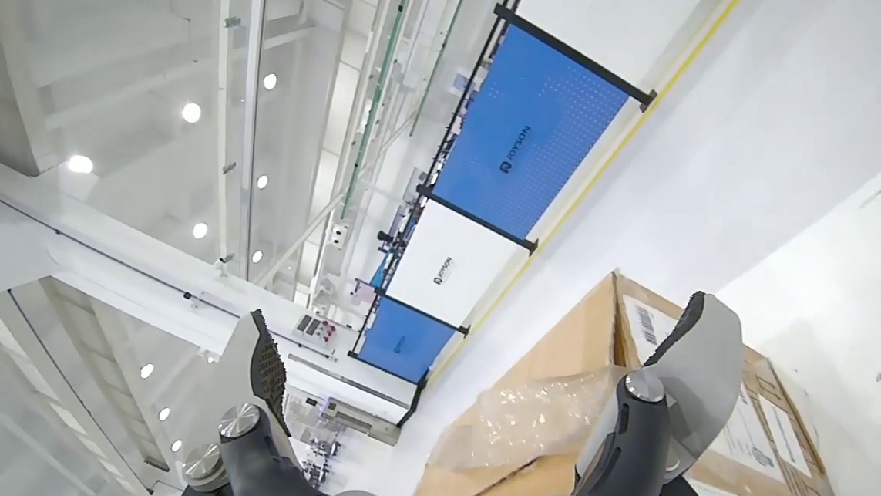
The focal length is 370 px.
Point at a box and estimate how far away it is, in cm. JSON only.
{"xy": [761, 477], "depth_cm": 18.6}
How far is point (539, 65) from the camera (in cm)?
242.8
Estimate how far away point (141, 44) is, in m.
2.832
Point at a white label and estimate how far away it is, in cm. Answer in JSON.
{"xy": [782, 432], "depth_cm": 22.5}
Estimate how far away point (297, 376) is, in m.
3.516
